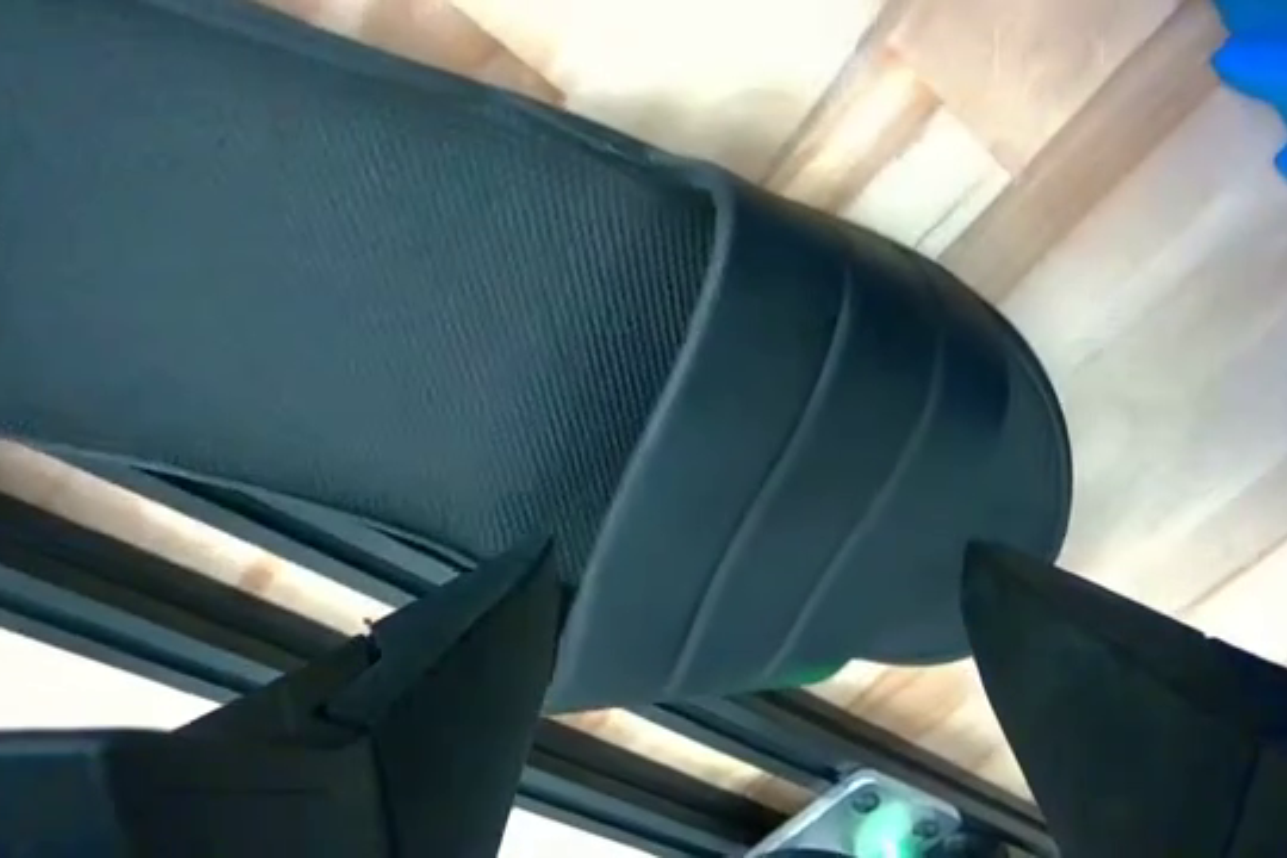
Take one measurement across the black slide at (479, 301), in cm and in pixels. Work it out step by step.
Actual size ~ 9.1 cm
Endpoints: (384, 526), (559, 113)
Size in the image = sqrt((559 - 384)**2 + (526 - 113)**2) = 449 px
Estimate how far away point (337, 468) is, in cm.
15.3
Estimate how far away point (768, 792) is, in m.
0.280
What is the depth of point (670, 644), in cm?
15.4
